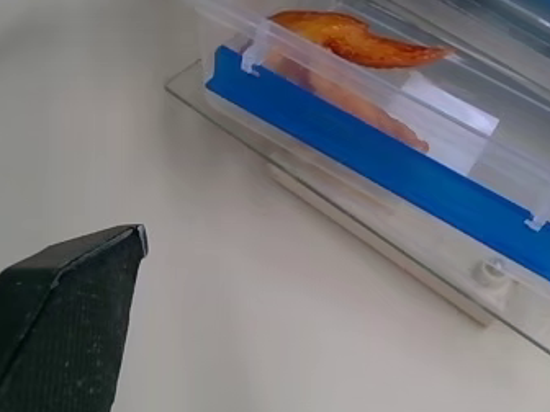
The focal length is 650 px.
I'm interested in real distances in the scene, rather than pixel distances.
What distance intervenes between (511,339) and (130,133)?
0.668 ft

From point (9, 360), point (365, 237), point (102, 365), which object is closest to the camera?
point (9, 360)

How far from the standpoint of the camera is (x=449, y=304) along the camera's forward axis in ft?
0.904

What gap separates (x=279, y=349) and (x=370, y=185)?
0.268 ft

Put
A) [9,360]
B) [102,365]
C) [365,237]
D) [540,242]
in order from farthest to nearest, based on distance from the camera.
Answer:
1. [365,237]
2. [540,242]
3. [102,365]
4. [9,360]

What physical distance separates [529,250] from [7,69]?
10.88 inches

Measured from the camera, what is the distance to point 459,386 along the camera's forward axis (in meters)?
0.255

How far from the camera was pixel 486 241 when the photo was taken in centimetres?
24.4

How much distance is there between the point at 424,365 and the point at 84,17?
268 mm

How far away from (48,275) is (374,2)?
324 mm

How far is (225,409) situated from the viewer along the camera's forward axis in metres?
0.251

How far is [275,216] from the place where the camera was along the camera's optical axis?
301 mm

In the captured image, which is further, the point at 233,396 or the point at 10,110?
the point at 10,110

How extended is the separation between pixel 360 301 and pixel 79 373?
0.207 m

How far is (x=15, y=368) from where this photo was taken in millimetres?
66

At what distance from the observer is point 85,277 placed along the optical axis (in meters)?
0.084

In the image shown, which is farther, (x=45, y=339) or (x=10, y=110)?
(x=10, y=110)

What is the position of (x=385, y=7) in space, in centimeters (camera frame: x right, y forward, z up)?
(6.3, 36.2, 11.4)

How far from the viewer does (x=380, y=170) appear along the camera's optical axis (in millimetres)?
259

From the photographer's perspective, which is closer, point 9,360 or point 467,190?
point 9,360

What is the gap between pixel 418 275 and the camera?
28.3 centimetres

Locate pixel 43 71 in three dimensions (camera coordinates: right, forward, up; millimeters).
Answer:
(-121, 351, 71)

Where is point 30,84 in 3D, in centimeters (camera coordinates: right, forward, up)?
(-12.5, 34.5, 6.3)
